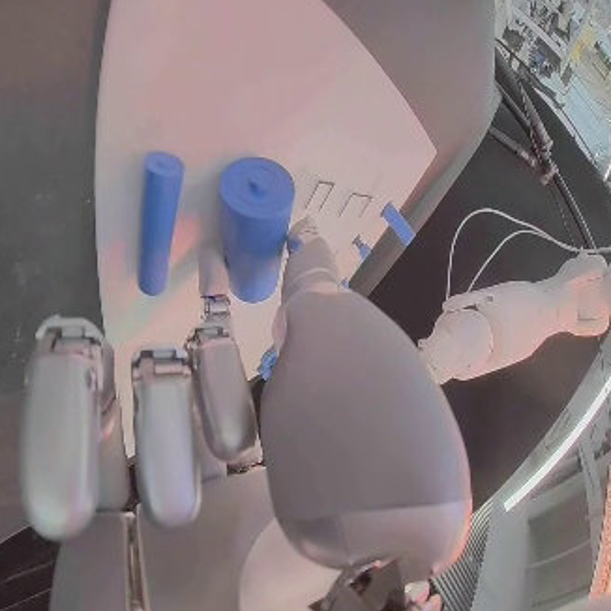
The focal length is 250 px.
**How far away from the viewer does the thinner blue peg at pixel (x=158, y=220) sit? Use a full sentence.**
The distance between the lens and the thinner blue peg at pixel (x=158, y=220) is 7.7cm.

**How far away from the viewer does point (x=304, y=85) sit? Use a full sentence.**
The distance between the lens and point (x=304, y=85) is 10.2cm.

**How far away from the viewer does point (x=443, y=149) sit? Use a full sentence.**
The distance between the lens and point (x=443, y=149) is 33.8cm.

